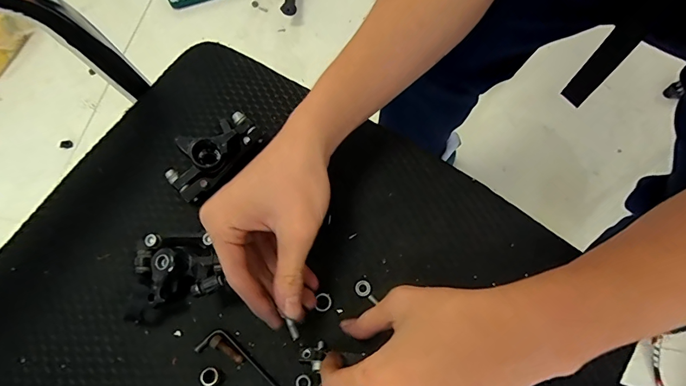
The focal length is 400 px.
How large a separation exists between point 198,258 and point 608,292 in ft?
0.895

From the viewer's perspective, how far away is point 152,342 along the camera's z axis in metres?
0.309

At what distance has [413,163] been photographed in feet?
1.159

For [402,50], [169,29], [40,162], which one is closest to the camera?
[402,50]

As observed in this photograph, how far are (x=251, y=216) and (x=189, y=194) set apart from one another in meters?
0.102

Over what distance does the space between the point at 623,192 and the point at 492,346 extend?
79.5 cm

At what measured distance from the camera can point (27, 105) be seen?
0.884 m

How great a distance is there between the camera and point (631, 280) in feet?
0.728

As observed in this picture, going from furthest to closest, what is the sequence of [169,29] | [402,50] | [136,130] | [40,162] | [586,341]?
[169,29] → [40,162] → [136,130] → [402,50] → [586,341]

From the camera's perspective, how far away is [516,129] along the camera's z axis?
35.18 inches

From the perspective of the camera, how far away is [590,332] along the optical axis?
216 mm

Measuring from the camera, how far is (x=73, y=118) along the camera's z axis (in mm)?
897

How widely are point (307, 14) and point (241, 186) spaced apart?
88.5 cm

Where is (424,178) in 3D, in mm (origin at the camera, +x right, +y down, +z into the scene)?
(71, -13, 350)

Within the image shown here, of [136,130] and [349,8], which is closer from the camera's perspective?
[136,130]

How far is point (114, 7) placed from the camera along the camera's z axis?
1161 millimetres

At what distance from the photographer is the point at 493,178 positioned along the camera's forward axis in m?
0.858

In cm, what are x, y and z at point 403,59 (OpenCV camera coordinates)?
(4.4, -9.7, 29.5)

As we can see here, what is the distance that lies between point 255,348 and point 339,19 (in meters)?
0.898

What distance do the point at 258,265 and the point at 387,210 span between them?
119 mm

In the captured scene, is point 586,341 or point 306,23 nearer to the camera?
point 586,341

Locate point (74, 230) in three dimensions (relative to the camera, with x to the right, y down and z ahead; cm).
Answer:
(-22.1, 3.1, 33.3)

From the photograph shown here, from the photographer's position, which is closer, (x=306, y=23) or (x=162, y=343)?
(x=162, y=343)
